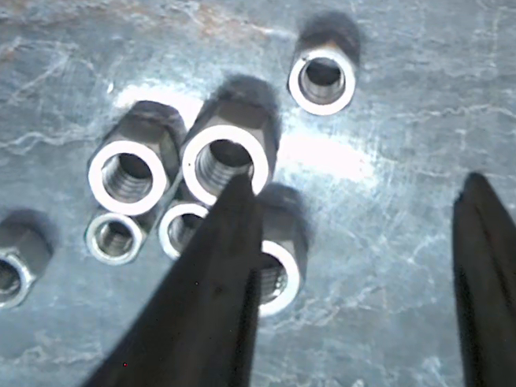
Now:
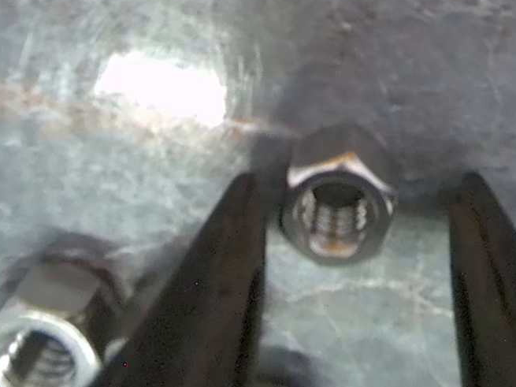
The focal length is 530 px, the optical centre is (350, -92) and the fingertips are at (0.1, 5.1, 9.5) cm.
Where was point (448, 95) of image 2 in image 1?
[393, 14]
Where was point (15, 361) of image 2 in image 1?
[111, 176]
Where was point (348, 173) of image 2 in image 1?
[330, 59]
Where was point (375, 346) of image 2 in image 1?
[342, 183]
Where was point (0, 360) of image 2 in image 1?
[101, 172]
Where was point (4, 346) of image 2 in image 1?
[104, 163]
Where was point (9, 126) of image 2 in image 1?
[116, 26]
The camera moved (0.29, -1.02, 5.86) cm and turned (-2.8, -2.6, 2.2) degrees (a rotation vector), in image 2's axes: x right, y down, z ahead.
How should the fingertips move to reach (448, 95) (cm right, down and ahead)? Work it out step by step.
Same point in image 1: (393, 14)
Lens distortion: small
With the camera's turn undone = (393, 14) rotated by (2.8, 2.6, -2.2) degrees = (420, -14)
Shift in y = -14 − 95 = -109 px
Pixels from centre = -14 − (-92) = 78 px
Depth = (focal length × move down − pixels from centre × move ahead) ÷ shift = (530 × (-1.02) − 78 × 5.86) ÷ (-109) = (-540.6 − 457.08) ÷ (-109) = -997.68 ÷ (-109) = 9.2 cm
Right of the camera ≈ 1.7 cm
Down from the camera ≈ 3.0 cm
From the fingertips = (right, down, depth) − fingertips = (1.7, 3.0, 9.2) − (0.1, 5.1, 9.5) = (1.6, -2.1, -0.3) cm
Is that point where the fingertips would close? no
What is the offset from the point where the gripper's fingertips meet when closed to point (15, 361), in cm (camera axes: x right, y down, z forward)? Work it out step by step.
Same point in image 1: (111, 176)
Lens distortion: small
With the camera's turn undone = (111, 176) rotated by (2.8, 2.6, -2.2) degrees = (154, 148)
Shift in y = 148 − 361 = -213 px
Pixels from centre = 148 − (-92) = 240 px
Depth = (focal length × move down − pixels from centre × move ahead) ÷ shift = (530 × (-1.02) − 240 × 5.86) ÷ (-213) = (-540.6 − 1406.4) ÷ (-213) = -1947 ÷ (-213) = 9.1 cm
Right of the camera ≈ -5.8 cm
Down from the camera ≈ 7.3 cm
From the fingertips = (right, down, depth) − fingertips = (-5.8, 7.3, 9.1) − (0.1, 5.1, 9.5) = (-5.9, 2.2, -0.4) cm
Is that point where the fingertips would close? no
